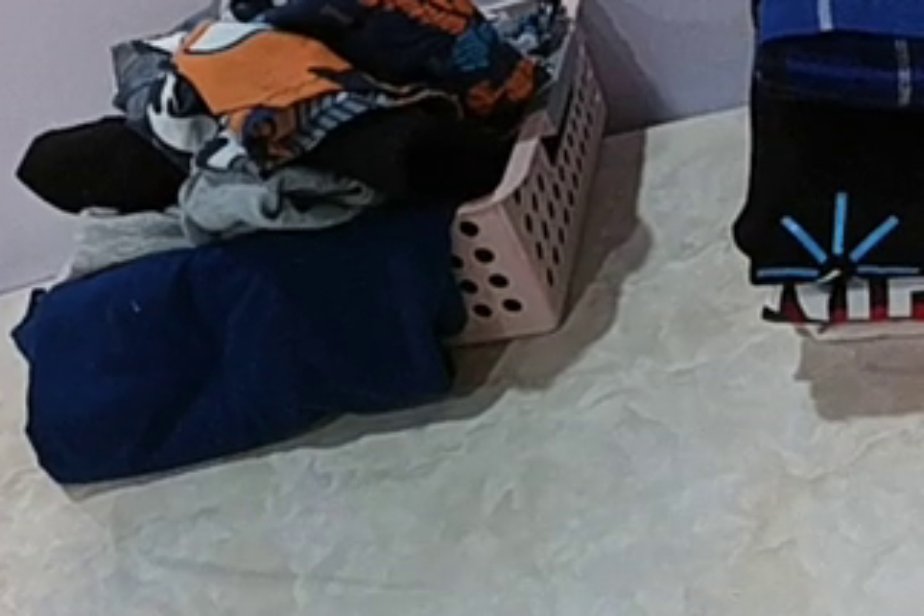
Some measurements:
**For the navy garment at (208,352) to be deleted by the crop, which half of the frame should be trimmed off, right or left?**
Left.

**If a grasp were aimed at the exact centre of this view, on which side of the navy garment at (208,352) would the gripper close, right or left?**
Right.

